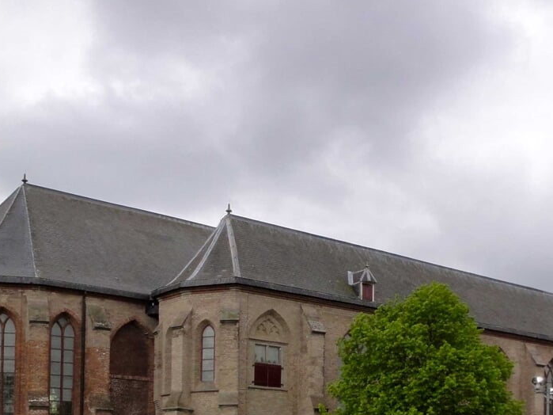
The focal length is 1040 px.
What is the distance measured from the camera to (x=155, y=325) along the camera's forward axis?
45.0 meters

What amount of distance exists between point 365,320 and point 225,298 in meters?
5.71

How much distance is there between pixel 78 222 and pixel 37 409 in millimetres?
9301

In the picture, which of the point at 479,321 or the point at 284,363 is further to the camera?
the point at 479,321

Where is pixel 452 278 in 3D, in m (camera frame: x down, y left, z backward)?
(3.94, -9.81, -57.36)

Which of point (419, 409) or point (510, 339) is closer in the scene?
point (419, 409)

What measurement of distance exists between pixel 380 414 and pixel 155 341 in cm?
1087

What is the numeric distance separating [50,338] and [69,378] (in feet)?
6.15

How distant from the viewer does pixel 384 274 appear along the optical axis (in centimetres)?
5250

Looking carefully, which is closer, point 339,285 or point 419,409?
point 419,409

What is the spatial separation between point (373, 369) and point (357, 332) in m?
1.74

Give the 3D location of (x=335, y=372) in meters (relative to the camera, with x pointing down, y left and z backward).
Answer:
(7.18, -2.58, -45.04)

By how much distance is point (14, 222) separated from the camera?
4353 cm

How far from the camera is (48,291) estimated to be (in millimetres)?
41519

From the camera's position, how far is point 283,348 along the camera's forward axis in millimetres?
43800

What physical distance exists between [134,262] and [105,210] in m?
3.15

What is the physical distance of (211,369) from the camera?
138 feet

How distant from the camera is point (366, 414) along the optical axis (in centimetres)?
3890

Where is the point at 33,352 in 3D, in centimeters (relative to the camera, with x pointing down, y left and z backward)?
(556, 933, -4028)

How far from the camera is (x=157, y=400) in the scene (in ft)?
143

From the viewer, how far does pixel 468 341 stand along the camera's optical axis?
4076 cm
